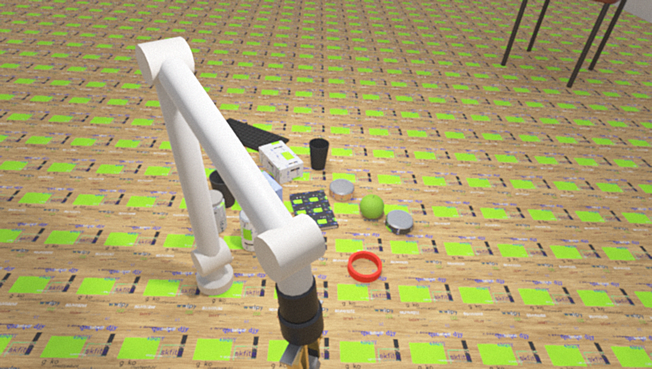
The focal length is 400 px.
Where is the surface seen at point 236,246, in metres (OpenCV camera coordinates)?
(-0.258, 0.178, 1.147)

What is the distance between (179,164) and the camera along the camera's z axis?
809mm

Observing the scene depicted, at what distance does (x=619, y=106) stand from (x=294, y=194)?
1.791 metres

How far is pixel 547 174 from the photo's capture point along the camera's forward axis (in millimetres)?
1518

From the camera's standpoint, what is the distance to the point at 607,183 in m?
1.492

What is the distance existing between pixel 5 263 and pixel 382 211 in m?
1.049

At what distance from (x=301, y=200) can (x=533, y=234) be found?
74.2cm

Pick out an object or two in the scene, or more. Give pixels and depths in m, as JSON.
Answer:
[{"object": "box", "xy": [281, 162], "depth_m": 1.372}, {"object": "cup", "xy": [318, 154], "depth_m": 1.397}, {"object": "book", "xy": [314, 208], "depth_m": 1.272}]

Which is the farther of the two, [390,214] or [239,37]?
[239,37]

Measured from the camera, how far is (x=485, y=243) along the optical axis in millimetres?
1212

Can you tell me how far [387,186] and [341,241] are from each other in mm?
323

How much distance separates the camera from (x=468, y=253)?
1.176 meters

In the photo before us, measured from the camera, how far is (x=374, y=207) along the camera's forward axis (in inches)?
48.15

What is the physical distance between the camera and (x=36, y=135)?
5.014 ft

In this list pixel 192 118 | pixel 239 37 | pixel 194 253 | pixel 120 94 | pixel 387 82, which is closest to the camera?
pixel 192 118

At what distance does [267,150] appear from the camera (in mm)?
1426

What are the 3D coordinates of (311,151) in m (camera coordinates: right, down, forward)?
(-0.053, -0.115, 1.408)

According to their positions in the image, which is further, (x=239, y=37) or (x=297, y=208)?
(x=239, y=37)
